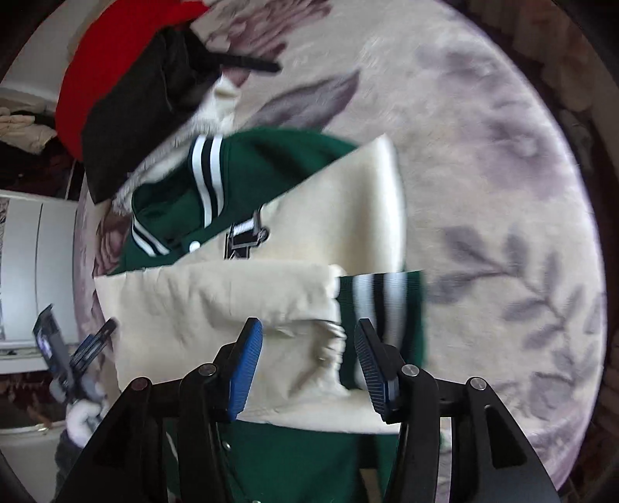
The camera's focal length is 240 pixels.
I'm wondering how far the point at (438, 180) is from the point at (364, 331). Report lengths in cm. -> 18.3
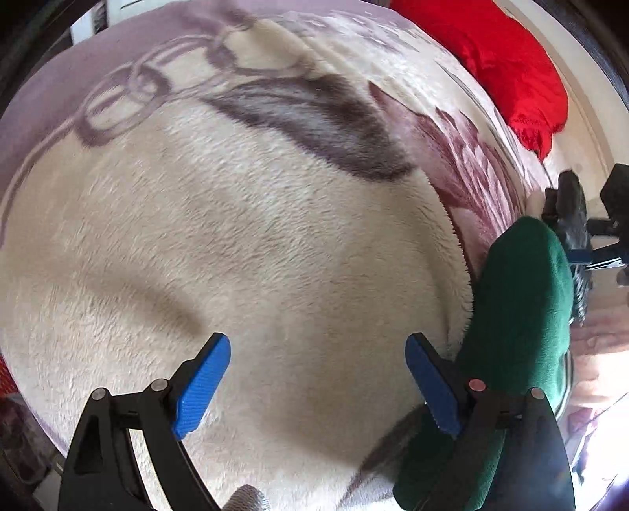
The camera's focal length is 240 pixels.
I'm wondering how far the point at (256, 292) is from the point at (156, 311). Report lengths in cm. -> 6.5
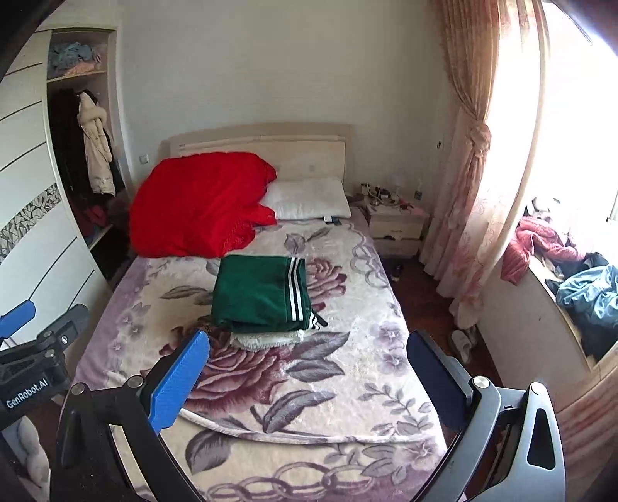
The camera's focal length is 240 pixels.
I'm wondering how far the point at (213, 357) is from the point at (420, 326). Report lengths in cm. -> 154.9
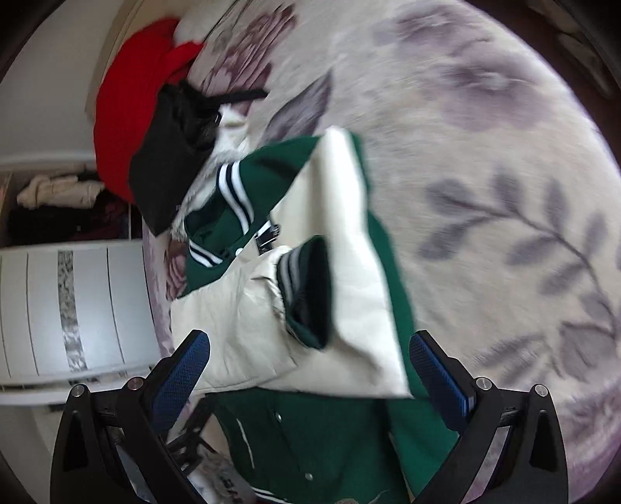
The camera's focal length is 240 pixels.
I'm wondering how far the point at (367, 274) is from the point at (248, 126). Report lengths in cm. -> 33.9
